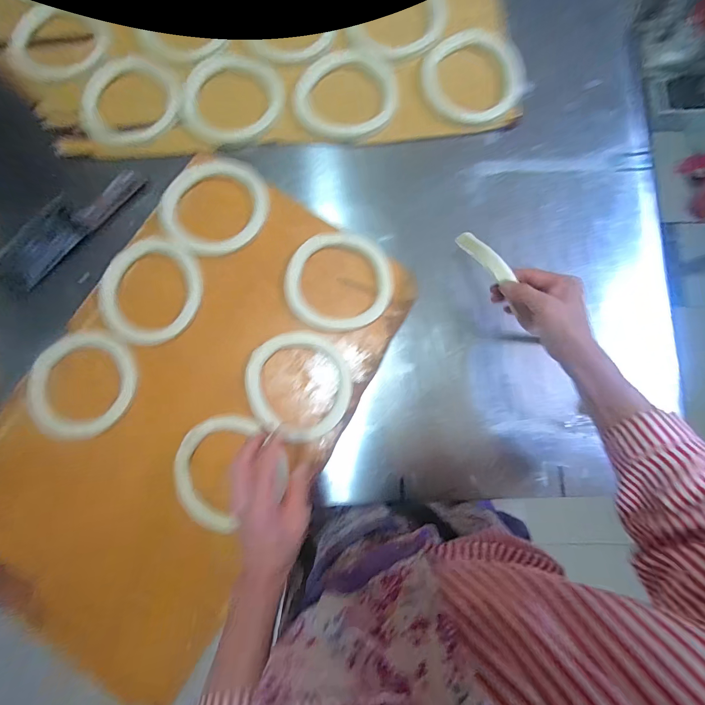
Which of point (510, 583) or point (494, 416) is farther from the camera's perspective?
point (494, 416)

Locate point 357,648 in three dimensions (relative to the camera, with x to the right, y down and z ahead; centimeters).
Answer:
(0.3, 17.9, 20.2)

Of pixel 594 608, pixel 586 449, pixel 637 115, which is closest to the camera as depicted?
pixel 594 608

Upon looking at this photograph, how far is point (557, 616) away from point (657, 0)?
6.753 feet

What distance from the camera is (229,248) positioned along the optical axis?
0.511 metres

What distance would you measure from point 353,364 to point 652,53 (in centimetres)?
186.9

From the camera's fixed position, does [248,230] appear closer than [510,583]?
No

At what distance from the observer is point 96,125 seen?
1.797ft

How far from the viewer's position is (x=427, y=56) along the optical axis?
1.783 ft

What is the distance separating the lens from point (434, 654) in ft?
0.614

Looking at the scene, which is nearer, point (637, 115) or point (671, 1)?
point (637, 115)

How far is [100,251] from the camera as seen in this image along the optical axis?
555 mm

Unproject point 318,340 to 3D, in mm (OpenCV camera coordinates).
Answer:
(-51, -18, 499)

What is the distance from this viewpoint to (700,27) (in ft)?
3.853

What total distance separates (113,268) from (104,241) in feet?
0.286

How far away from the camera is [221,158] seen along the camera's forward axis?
549 millimetres

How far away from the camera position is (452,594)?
0.212 m

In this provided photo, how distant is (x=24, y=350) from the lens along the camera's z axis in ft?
1.878

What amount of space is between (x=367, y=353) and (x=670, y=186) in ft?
5.045

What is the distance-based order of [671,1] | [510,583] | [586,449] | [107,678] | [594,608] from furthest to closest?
[671,1], [107,678], [586,449], [510,583], [594,608]

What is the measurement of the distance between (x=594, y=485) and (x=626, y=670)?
379 millimetres

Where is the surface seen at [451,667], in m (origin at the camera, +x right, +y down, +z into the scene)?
(0.052, 0.167, 0.177)

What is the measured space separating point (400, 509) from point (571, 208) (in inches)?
20.70
